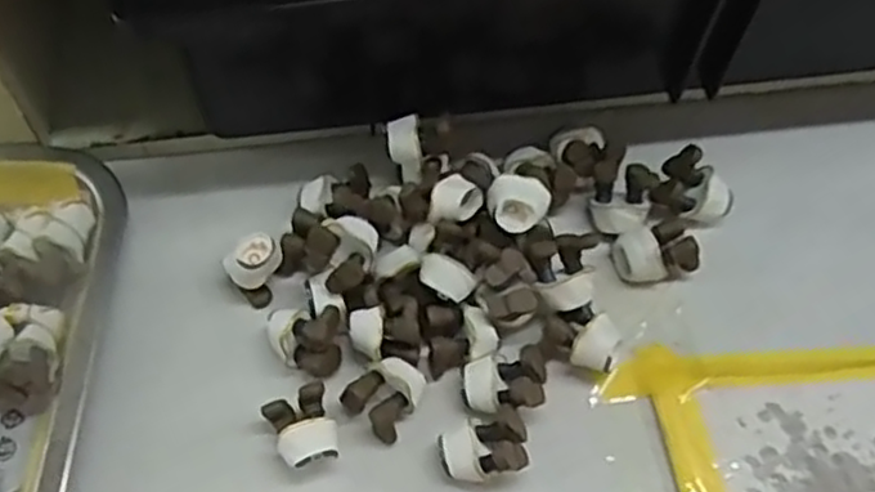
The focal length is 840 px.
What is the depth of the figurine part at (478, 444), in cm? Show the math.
Edge pixels: (442, 466), (526, 433)
True size: about 3.2 cm
Apparent size = sqrt((526 - 442)^2 + (466 - 433)^2) = 90 px
Distance from the camera = focal length * true size / apparent size = 840 * 3.2 / 90 = 29.9 cm
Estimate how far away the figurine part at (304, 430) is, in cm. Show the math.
Edge pixels: (307, 383), (331, 457)
True size: about 2.8 cm
Apparent size = sqrt((331 - 307)^2 + (457 - 383)^2) = 78 px
Distance from the camera = focal length * true size / apparent size = 840 * 2.8 / 78 = 30.2 cm
